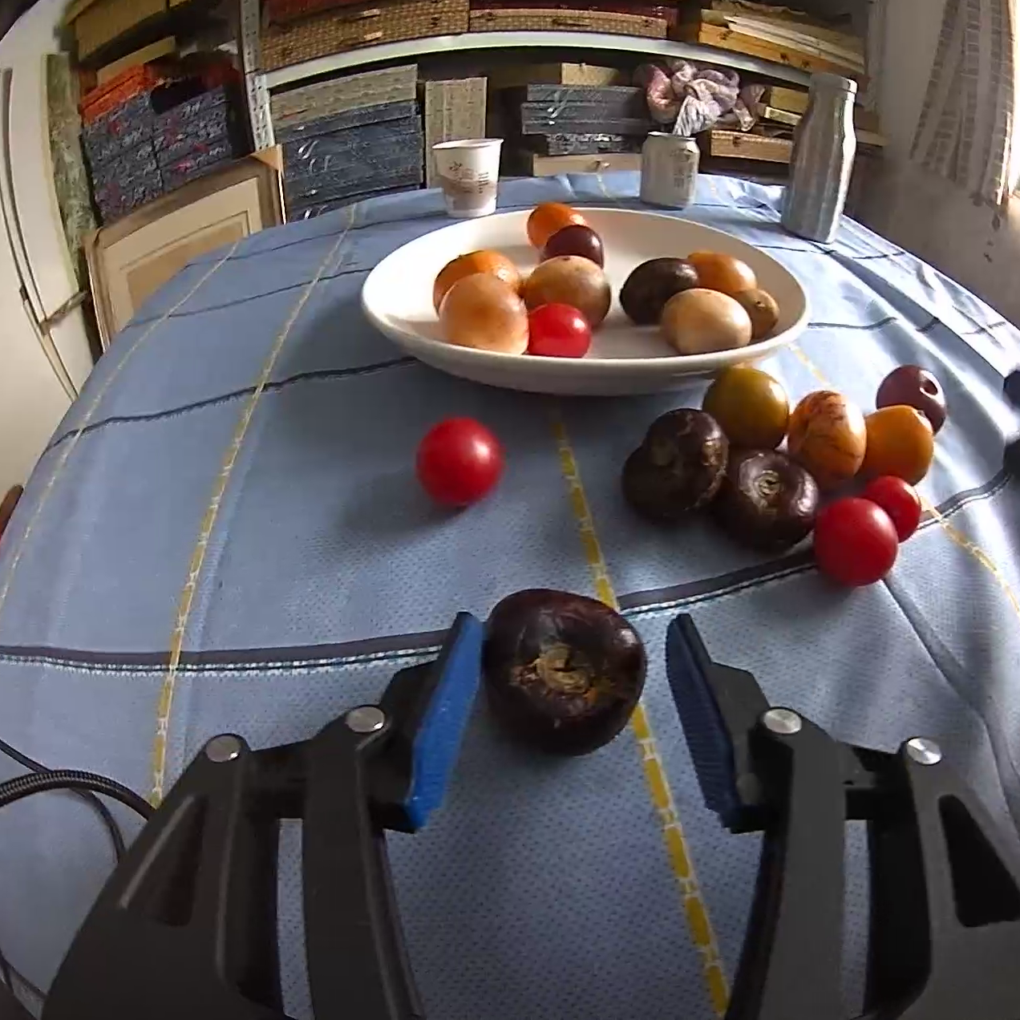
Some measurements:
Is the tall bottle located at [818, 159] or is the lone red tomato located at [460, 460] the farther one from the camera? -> the tall bottle
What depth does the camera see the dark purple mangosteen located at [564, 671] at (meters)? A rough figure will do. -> 0.11 meters
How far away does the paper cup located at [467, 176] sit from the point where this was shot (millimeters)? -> 412 millimeters
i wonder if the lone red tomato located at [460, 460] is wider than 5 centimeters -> no
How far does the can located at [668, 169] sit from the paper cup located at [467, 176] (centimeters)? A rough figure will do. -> 22 centimeters
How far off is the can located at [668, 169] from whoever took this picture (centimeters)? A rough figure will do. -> 45 centimeters
